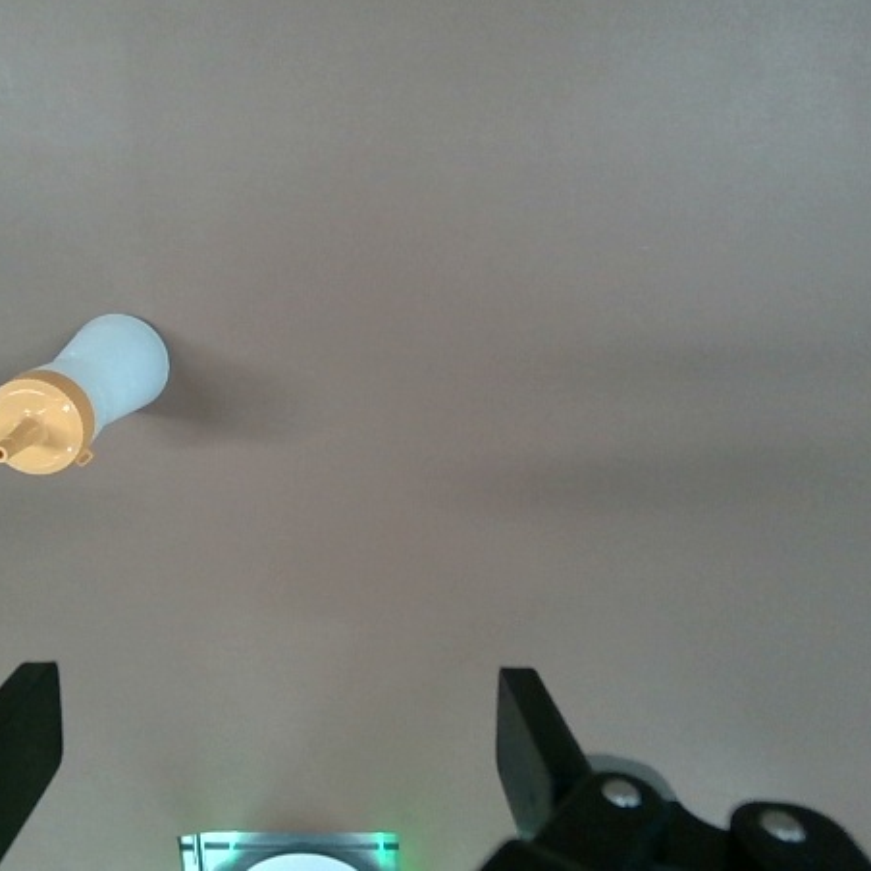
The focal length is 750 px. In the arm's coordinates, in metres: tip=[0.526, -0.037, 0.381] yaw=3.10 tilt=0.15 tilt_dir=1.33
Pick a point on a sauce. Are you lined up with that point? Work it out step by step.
Sauce: pixel (81, 403)
Spot straight below the gripper: (329, 355)
Gap right in the image ~ -0.125 m
Gap up in the image ~ 0.004 m
Image right, in the arm's axes = (cos(yaw), sin(yaw)) = (cos(3.10), sin(3.10)) = (-0.999, 0.042)
Image up, in the arm's axes = (-sin(yaw), cos(yaw)) = (-0.042, -0.999)
Move = gap right * image right + gap up * image up = -0.125 * (-0.999, 0.042) + 0.004 * (-0.042, -0.999) = (0.125, -0.009) m
Target = tip + move = (0.526, -0.037) + (0.125, -0.009) = (0.651, -0.046) m
Length of the move = sqrt(0.125**2 + (-0.009)**2) = 0.125 m
Lined up (within 0.02 m)? 0.125 >= 0.02, so no
